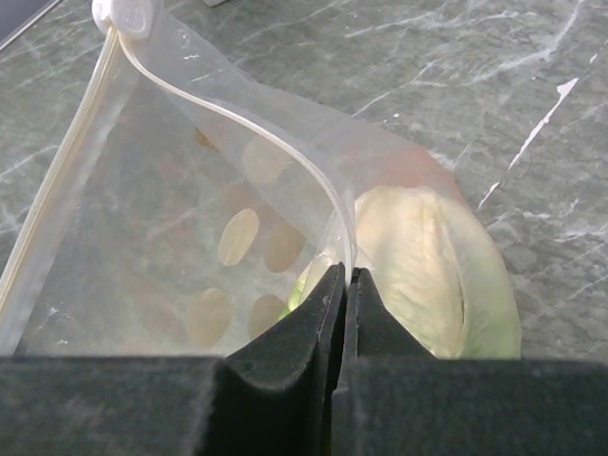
How much distance lies between point <590, 146> and point <566, 189>, point to point? (in centimetres)

Between point <590, 146> and point <566, 189>, the distance is 4.1 cm.

What distance is point <533, 177> from the camera at? (in centimetres)

Along the camera's viewing axis, point <533, 177> is 33.9 cm out.

camera to point <385, 60> distance pls
(in centimetres)

Along the camera's viewing axis, point <385, 60> is 41.5 cm out.

Point <416, 259> and point <62, 37>: distance? (in centimetres)

Measured in 3D, the distance from point <416, 259> to point <62, 37> is 52.8 cm.

which of point <566, 189> and point <6, 155> does the camera see from farther away

Between point <6, 155> and point <566, 189>, the one that lies farther from the camera is point <6, 155>.

I want to know how far point <533, 177> is from point <385, 60>. (in centimetres)

The distance of point <533, 177> from point <385, 60> is about 16.5 cm.

Tell me if point <590, 146> is farther away than point <416, 259>.

yes

Depth of point <62, 37> from the viewer? (in centimetres)

Looking through the camera, point <62, 37> is about 53.8 cm away.

